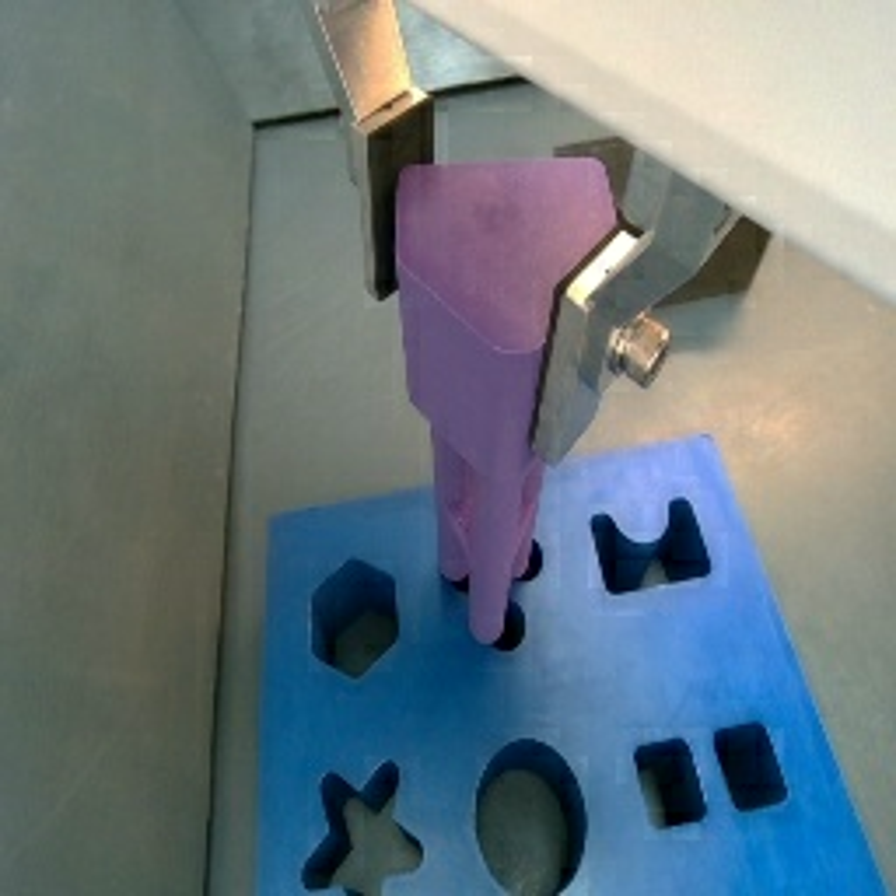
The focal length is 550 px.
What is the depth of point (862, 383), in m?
0.35
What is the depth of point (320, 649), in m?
0.26
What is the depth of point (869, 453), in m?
0.33
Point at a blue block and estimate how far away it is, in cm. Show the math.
Position in the image: (687, 691)
Edges: (267, 666), (796, 666)
Size in pixels = 796 − 267 = 529 px
Actual size ≈ 22.9 cm
Depth = focal length × actual size / size in pixels = 550 × 22.9 / 529 = 23.8 cm
